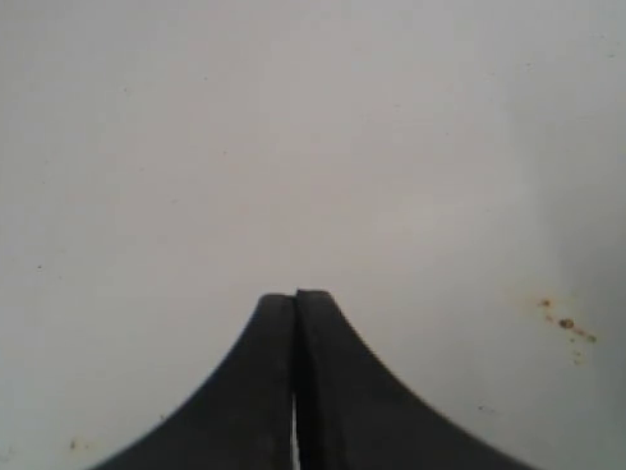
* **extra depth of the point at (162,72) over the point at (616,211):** 0.171 metres
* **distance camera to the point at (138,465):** 0.062 metres
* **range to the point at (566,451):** 0.222 metres
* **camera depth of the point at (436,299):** 0.273 metres
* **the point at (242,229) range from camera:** 0.336 metres
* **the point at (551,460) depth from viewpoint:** 0.222 metres
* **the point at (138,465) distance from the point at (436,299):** 0.222 metres
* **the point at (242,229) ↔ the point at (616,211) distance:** 0.177 metres
